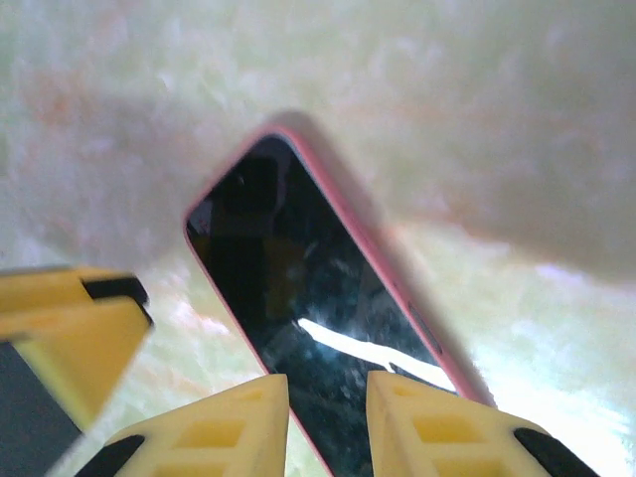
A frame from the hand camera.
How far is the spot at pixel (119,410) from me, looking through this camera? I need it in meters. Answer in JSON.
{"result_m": 0.247}

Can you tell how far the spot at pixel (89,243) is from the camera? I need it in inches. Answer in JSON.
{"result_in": 9.3}

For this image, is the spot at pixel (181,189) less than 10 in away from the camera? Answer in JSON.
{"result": true}

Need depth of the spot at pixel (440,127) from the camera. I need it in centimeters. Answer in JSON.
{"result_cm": 13.4}

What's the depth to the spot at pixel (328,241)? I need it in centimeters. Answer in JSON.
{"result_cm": 14.7}

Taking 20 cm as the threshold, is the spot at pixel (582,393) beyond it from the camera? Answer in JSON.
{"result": false}

